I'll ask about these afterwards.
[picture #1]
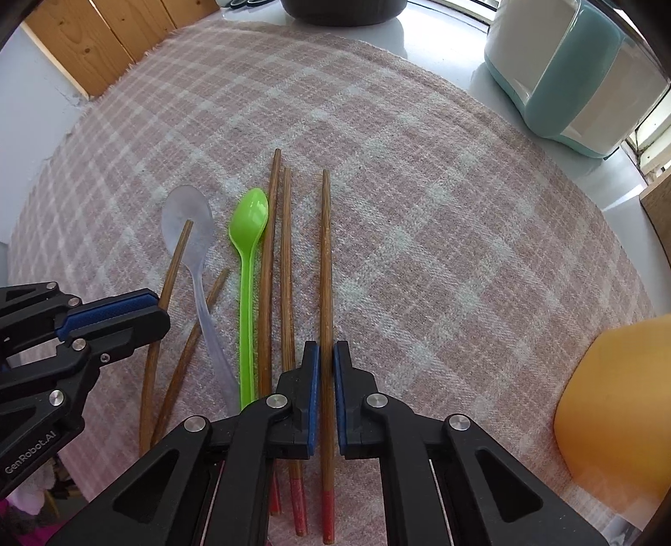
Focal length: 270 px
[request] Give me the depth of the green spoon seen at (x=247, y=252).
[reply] About 5.3 inches from the camera.
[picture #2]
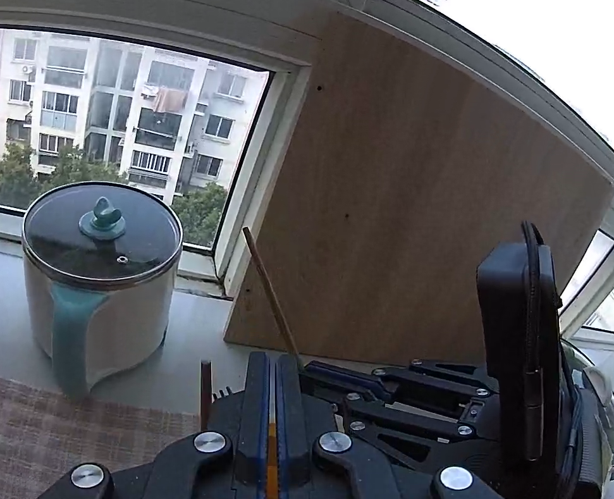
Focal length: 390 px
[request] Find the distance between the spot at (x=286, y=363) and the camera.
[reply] Its depth is about 4.5 inches.
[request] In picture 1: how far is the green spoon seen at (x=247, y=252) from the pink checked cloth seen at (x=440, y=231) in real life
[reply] Somewhere around 4.1 inches.
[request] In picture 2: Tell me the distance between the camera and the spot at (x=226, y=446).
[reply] 2.8 inches.
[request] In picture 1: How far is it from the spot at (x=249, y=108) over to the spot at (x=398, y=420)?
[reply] About 8.4 inches, straight-line.
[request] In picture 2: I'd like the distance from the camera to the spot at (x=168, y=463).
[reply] Roughly 2.5 inches from the viewpoint.
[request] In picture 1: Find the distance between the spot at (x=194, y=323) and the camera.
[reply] That's 5.3 inches.
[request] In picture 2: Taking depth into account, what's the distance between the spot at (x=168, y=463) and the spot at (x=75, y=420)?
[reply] I'd say 13.7 inches.
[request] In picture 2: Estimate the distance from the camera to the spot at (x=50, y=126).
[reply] Around 16.5 inches.
